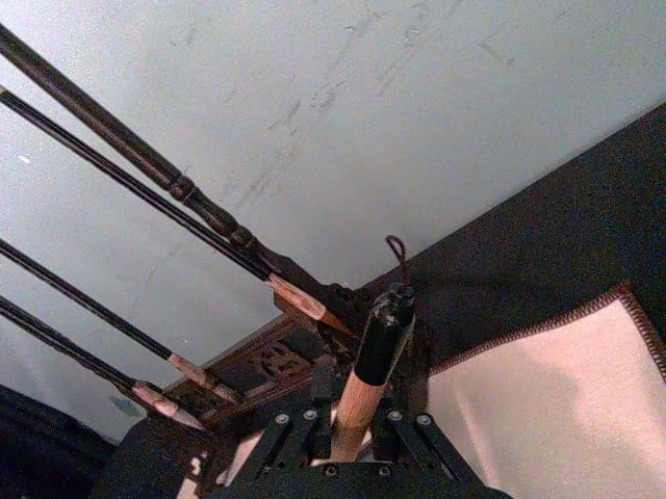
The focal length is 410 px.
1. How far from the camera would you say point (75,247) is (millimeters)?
522 millimetres
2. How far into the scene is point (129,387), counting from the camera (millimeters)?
356 millimetres
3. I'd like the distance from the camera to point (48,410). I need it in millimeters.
874 millimetres
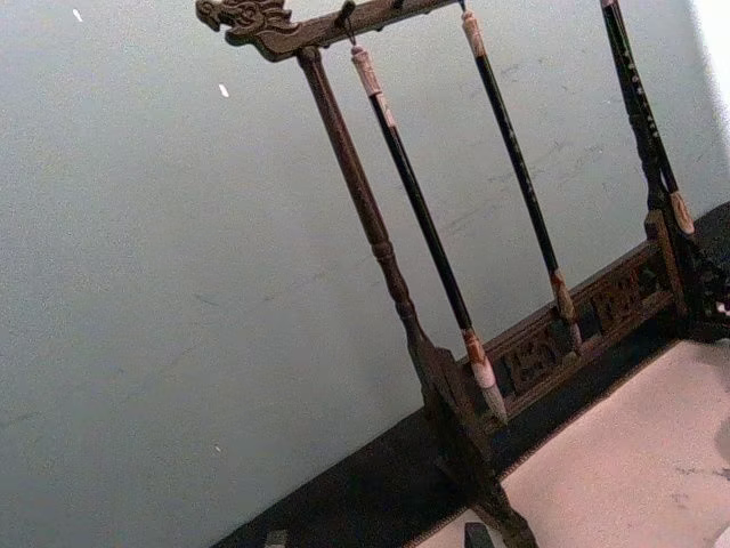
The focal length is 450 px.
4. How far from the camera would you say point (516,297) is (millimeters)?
490 millimetres
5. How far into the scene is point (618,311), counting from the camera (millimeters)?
310 millimetres
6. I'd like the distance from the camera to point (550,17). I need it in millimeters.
457 millimetres
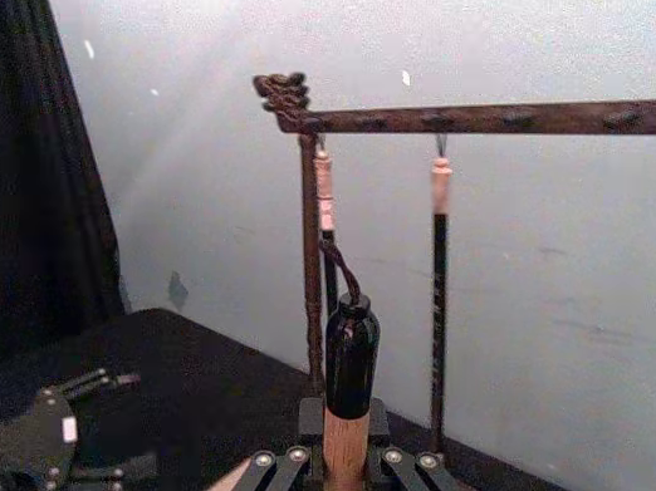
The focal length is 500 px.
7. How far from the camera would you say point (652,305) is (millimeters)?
356 millimetres
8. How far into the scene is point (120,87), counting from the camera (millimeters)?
760 millimetres
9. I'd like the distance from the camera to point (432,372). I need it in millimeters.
287 millimetres
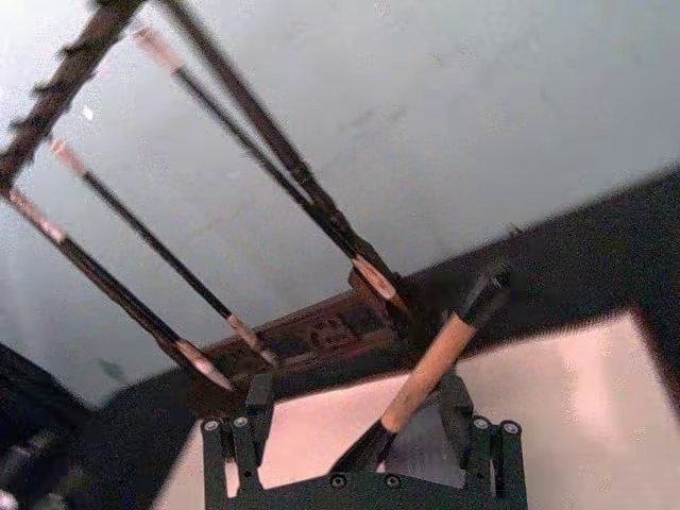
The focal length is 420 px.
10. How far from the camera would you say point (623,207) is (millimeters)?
352 millimetres
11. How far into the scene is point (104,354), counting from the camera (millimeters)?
798 millimetres
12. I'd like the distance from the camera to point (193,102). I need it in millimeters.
428 millimetres
